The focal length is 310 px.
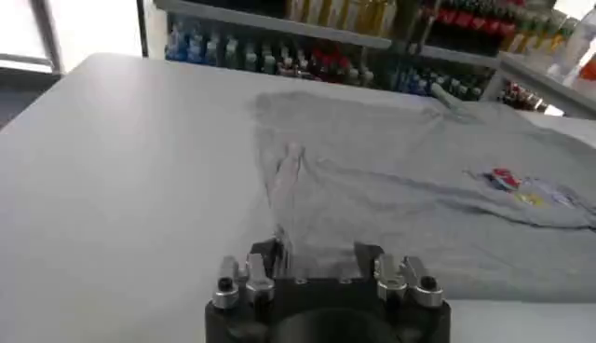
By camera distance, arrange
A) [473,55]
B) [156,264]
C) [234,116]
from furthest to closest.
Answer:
1. [473,55]
2. [234,116]
3. [156,264]

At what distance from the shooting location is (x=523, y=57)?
1175 mm

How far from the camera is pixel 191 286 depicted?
198mm

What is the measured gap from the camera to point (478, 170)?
39.2 centimetres

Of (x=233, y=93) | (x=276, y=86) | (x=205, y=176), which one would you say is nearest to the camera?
(x=205, y=176)

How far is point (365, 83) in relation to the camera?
1.332 meters

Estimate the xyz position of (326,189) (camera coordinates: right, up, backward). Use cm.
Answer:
(2.6, -1.3, -29.6)

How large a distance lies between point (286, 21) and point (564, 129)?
2.963ft

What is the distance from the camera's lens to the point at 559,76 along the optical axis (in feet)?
3.302

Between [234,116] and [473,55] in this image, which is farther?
[473,55]

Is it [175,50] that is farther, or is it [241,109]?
[175,50]

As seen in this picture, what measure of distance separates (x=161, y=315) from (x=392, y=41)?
1.303m

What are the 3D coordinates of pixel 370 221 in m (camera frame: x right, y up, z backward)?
(0.064, -0.041, -0.274)

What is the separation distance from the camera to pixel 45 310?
0.556 feet

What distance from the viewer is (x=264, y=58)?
1.216 metres

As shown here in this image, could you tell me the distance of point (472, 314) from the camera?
0.724 feet

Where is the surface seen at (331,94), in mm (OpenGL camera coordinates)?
(52, 130, -493)

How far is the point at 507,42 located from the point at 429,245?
148.7 centimetres

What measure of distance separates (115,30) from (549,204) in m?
1.945

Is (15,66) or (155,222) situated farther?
(15,66)

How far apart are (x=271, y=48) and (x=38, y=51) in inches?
52.09

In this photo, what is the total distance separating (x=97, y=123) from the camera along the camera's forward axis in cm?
31.5

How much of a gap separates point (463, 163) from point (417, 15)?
0.924 metres
